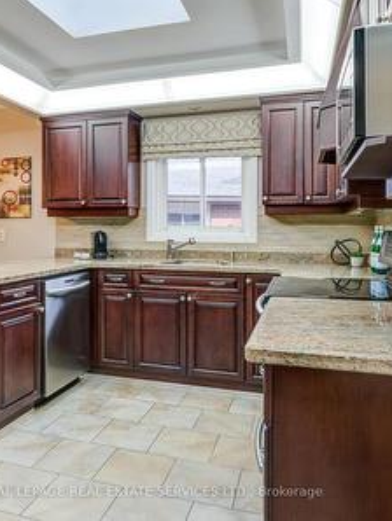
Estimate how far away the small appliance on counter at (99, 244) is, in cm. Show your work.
Edges: (99, 230), (100, 259)
Real size: about 26.9 cm
Size in the image = sqrt((100 - 99)^2 + (259 - 230)^2) = 29 px
Focal length: about 460 px
Distance = focal length * real size / size in the image = 460 * 26.9 / 29 = 426.7 cm
